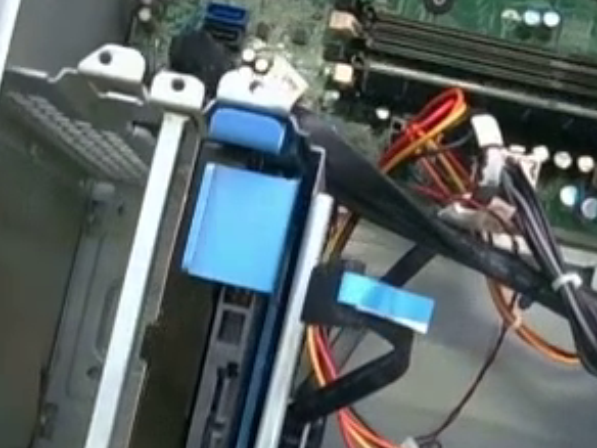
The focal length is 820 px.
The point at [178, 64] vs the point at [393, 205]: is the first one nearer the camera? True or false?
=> false
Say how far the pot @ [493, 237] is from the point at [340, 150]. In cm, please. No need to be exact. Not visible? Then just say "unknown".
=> unknown
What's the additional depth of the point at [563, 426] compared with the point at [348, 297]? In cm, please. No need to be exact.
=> It's 17cm farther away.
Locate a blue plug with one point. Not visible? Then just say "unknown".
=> [381, 303]
